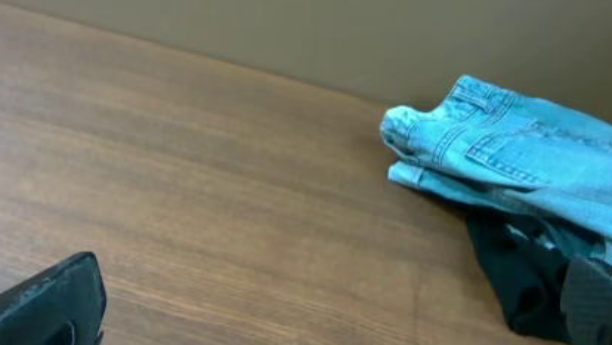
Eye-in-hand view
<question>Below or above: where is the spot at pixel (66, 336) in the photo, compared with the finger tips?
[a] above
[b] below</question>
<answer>b</answer>
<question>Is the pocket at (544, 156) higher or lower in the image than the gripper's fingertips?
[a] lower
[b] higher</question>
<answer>b</answer>
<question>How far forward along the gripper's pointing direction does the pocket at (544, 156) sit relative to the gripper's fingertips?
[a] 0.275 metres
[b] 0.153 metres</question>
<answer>a</answer>
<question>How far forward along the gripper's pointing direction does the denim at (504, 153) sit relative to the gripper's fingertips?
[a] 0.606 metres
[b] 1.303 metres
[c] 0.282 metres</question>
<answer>c</answer>
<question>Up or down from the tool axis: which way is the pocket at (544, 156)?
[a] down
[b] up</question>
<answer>a</answer>
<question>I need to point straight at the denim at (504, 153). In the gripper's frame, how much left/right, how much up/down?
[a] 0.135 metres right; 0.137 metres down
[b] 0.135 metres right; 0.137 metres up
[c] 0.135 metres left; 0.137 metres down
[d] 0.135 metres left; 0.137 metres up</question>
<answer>a</answer>
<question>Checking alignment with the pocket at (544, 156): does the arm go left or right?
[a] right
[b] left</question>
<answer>a</answer>
